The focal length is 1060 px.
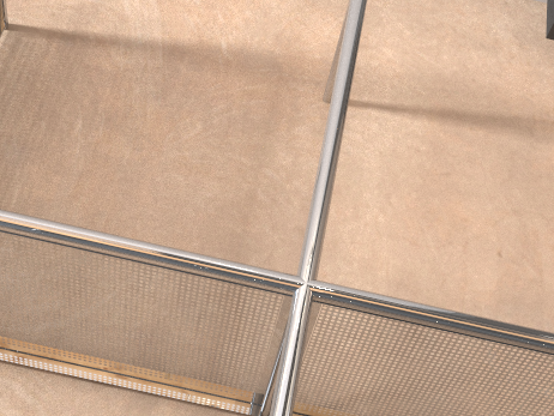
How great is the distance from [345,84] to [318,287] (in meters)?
0.30

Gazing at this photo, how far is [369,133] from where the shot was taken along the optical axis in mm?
1780

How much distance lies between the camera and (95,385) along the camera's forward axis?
1.48 metres

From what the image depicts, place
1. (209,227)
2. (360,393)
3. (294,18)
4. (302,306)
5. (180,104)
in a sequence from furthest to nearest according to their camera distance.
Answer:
(294,18), (180,104), (209,227), (360,393), (302,306)

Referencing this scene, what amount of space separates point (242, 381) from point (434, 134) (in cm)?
60

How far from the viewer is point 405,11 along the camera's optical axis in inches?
76.6

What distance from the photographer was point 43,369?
4.87 ft

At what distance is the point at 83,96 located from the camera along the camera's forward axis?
5.72ft

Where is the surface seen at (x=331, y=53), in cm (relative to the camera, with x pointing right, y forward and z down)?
(10, 187, -27)

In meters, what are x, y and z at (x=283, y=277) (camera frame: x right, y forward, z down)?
(0.01, 1.18, 0.08)

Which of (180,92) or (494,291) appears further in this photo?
(180,92)

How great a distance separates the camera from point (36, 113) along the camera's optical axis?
1713mm

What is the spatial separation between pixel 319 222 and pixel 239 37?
72cm

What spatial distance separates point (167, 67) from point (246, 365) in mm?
619

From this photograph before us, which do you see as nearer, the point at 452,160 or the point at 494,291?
the point at 494,291

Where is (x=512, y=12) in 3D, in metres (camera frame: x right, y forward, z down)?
(0.45, 1.98, -0.37)

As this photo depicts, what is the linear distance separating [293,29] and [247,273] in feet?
2.66

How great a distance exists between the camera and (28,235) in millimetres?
1178

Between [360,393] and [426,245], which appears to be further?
[426,245]

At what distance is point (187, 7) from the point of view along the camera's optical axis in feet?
6.16

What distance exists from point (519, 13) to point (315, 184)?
901 mm

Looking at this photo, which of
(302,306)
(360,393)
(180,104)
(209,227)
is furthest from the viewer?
(180,104)

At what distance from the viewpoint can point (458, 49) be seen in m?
1.91
